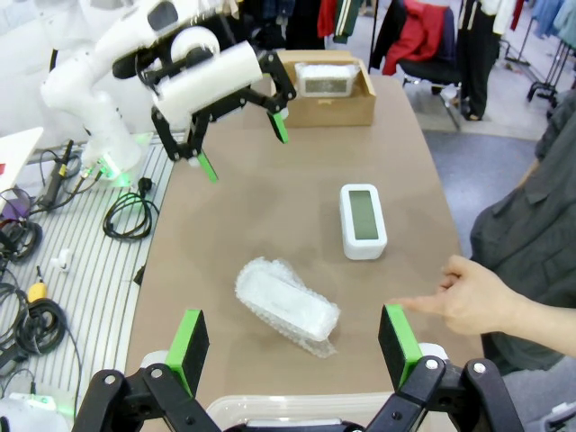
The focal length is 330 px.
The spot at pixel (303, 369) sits 0.464 meters from the camera.
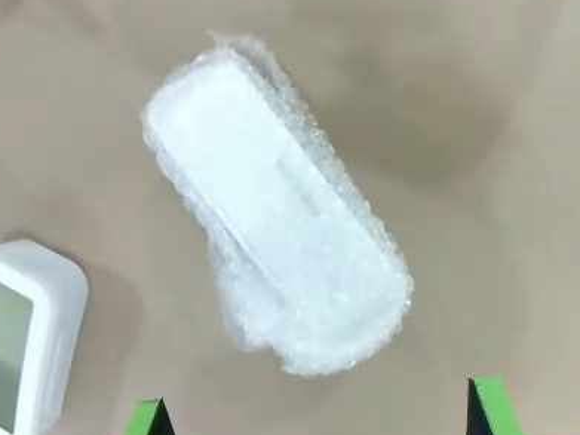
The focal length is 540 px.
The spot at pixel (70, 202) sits 0.330 meters from the camera.
